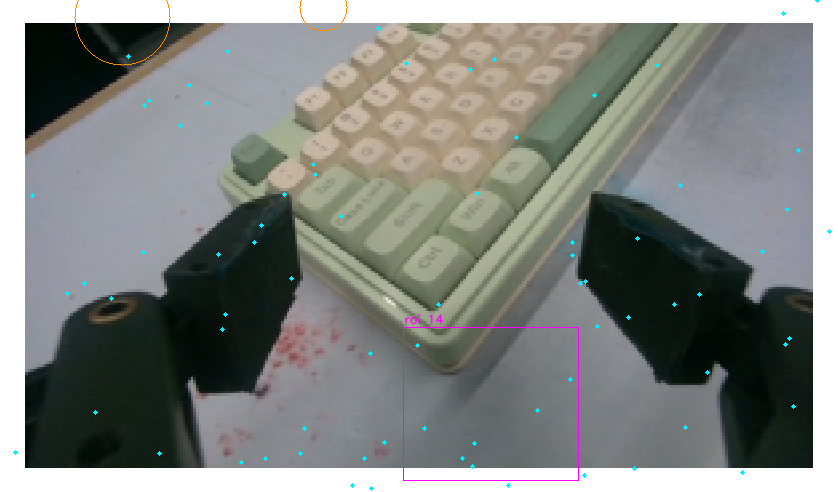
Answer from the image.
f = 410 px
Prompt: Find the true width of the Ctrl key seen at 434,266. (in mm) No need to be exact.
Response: roughly 21 mm

